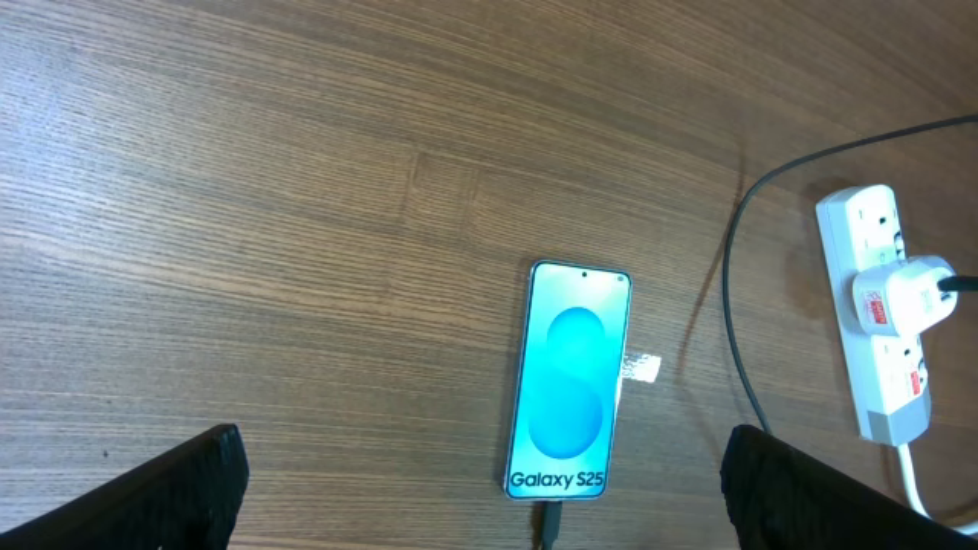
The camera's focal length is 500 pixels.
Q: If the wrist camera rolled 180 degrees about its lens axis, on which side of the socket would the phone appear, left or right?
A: right
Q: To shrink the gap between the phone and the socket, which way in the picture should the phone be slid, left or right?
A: right
